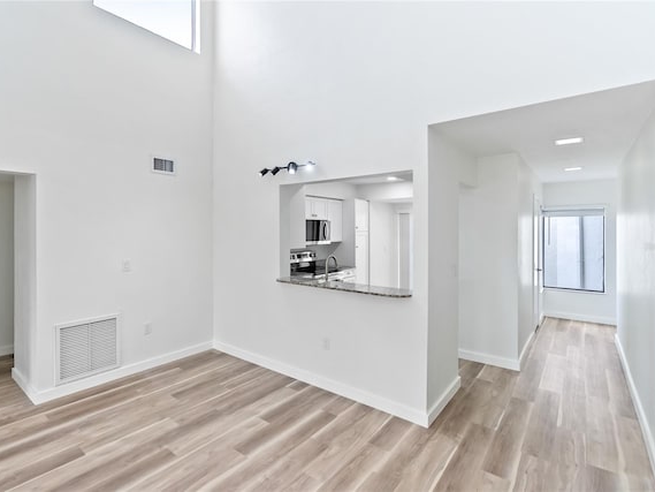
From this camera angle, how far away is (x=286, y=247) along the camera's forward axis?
4.09 meters

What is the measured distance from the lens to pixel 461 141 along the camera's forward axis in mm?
3452

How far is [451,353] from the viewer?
3.52 metres

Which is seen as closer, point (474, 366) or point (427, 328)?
point (427, 328)

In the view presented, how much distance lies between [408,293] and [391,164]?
1125 millimetres

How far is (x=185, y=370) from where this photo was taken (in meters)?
4.06

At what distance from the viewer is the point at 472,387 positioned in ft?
12.1

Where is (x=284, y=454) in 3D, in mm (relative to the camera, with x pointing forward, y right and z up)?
(2566, -310, -1504)

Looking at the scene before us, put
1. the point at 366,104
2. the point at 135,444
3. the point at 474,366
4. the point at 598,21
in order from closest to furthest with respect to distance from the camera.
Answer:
the point at 598,21 < the point at 135,444 < the point at 366,104 < the point at 474,366

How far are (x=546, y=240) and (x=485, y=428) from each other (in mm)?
5168

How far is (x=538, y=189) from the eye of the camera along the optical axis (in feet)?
19.3

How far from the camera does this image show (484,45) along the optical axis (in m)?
2.62

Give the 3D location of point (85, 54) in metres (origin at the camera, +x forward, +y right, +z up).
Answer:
(3.51, -2.43, 1.92)

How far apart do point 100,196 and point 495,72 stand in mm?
3798

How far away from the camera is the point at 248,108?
4.29 m

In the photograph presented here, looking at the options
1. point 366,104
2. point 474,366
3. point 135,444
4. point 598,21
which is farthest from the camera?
point 474,366

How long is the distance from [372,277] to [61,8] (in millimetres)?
5741

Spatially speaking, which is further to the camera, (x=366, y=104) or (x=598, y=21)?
(x=366, y=104)

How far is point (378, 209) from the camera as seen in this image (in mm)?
7055

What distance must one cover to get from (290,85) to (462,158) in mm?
1982

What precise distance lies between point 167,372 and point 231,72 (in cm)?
372

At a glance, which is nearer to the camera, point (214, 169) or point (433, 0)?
point (433, 0)

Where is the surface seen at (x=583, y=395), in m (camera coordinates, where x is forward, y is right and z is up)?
(3.52, 2.47, -1.45)
